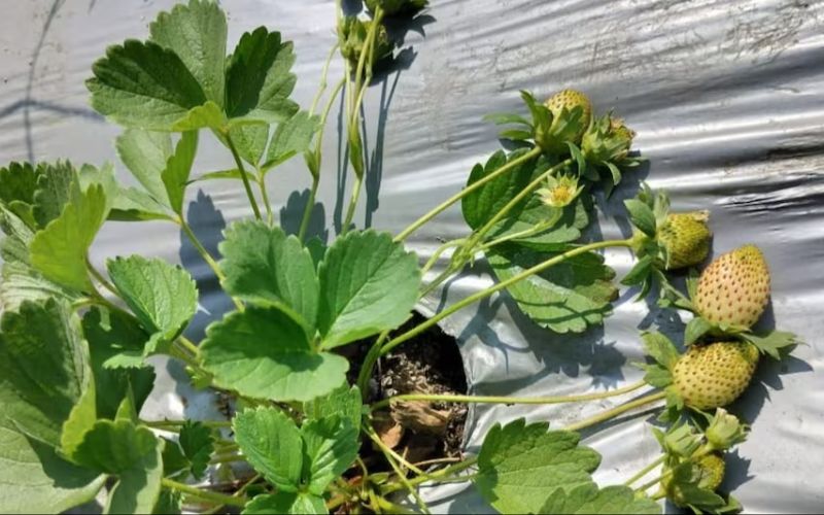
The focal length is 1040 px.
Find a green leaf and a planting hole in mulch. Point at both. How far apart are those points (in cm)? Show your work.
Green leaf: pixel (269, 356), depth ≈ 34.9 cm
Planting hole in mulch: pixel (416, 377), depth ≈ 46.6 cm
Gap in the image plane ≈ 5.4 cm
Depth gap = 46.6 - 34.9 = 11.7 cm
Total distance = √(gap in the image plane² + depth gap²) = √(5.4² + 11.7²) = 12.9 cm
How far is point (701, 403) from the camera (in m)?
0.40
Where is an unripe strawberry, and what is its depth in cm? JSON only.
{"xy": [714, 373], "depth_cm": 39.9}
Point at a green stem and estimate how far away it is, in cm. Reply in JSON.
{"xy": [506, 398], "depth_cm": 42.3}
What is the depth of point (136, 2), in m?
0.54
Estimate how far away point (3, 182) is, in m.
0.41
